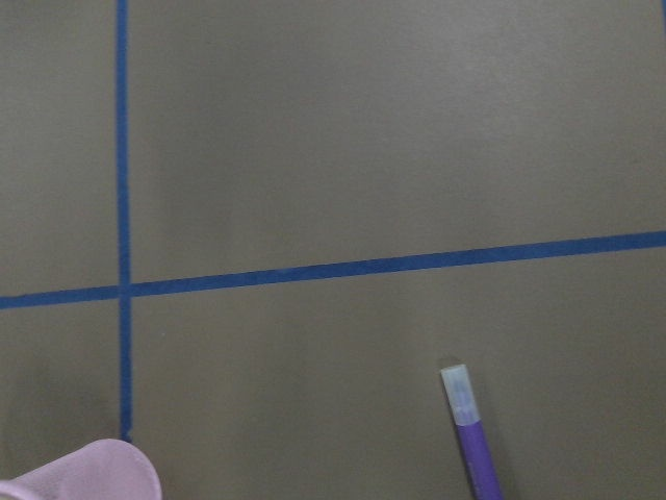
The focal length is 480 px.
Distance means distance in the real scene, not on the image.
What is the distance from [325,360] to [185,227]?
0.478 feet

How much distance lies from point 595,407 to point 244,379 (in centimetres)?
23.4

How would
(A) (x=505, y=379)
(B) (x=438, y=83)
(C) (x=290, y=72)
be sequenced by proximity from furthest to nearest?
(C) (x=290, y=72) > (B) (x=438, y=83) > (A) (x=505, y=379)

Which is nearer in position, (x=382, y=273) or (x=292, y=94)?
(x=382, y=273)

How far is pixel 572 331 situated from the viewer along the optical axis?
308 millimetres

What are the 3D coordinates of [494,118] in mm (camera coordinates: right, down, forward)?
(111, -90, 331)

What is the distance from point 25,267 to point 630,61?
47.4 centimetres

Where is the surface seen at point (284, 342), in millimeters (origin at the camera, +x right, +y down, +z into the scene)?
(-35, 67, 343)

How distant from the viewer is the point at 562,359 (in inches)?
12.11

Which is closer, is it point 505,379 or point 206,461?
point 505,379

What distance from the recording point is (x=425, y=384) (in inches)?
12.67

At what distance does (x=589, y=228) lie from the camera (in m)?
0.312

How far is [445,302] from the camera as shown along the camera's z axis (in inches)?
12.78

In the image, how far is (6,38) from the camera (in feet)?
1.369

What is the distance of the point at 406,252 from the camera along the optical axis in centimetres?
33.3

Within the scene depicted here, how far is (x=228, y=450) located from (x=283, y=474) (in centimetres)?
4.3

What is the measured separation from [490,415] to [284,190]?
0.209 meters

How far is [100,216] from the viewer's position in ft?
1.250

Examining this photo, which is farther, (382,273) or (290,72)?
(290,72)

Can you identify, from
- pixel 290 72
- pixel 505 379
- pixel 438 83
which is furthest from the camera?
pixel 290 72

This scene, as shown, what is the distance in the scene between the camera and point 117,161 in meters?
0.383

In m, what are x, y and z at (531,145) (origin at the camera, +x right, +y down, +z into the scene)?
(0.134, -0.070, 0.324)

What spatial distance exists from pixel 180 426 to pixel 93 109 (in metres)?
0.261
